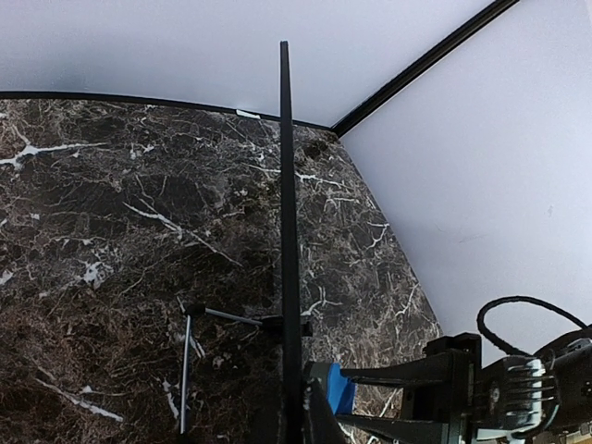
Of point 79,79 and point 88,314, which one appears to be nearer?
point 88,314

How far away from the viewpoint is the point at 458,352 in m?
0.181

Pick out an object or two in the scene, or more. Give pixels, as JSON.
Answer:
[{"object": "thin wire stand", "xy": [186, 370]}]

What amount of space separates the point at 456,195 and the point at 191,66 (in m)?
0.690

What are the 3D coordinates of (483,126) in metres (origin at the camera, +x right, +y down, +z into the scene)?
(0.499, -0.247, 0.679)

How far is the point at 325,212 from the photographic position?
0.611m

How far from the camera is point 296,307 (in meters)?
0.100

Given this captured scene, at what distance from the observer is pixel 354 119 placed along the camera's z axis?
88.1 cm

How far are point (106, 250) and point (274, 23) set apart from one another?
1.348ft

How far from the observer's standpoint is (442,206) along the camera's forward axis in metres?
0.776

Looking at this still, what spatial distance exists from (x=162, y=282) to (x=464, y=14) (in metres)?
0.874

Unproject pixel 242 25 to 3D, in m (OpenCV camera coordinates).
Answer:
(-0.068, -0.300, 0.414)

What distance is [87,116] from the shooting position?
34.0 centimetres

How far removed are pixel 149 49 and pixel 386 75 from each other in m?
0.611

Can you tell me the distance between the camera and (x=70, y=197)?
284mm

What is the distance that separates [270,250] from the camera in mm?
459

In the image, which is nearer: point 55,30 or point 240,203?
point 55,30

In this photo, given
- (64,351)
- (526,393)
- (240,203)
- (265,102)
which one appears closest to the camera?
(526,393)
